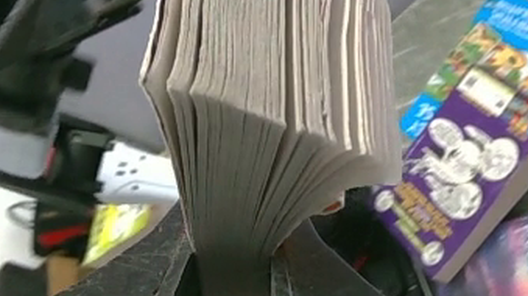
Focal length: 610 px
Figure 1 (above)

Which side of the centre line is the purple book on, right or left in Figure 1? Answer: right
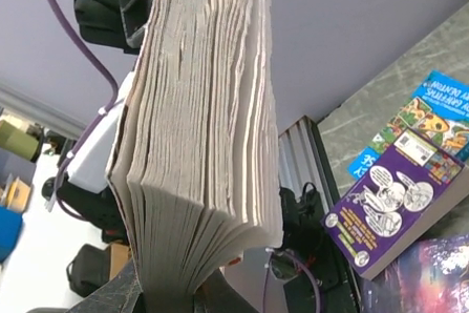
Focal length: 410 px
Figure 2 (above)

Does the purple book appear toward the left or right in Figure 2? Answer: right
